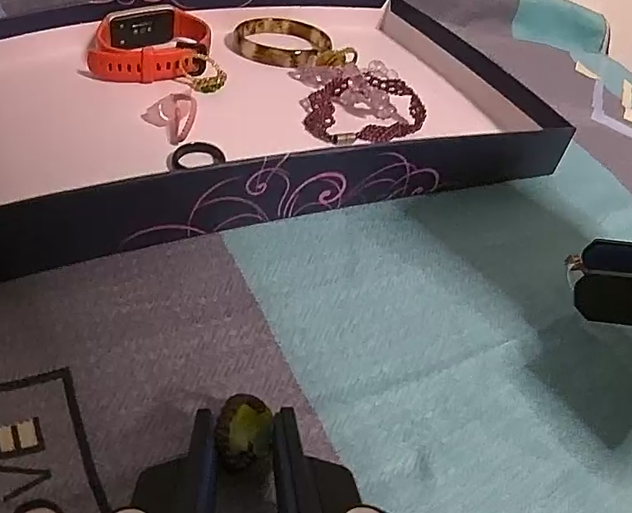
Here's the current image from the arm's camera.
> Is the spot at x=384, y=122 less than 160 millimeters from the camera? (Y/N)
N
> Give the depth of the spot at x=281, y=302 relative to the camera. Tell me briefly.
Approximately 165 millimeters.
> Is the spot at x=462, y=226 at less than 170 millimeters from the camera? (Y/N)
N
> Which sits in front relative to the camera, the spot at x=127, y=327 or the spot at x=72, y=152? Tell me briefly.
The spot at x=127, y=327 sits closer.
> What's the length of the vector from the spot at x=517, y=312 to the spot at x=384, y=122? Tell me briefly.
Roughly 123 millimeters in a straight line.
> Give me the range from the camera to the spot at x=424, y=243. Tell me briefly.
It's roughly 199 millimeters from the lens.
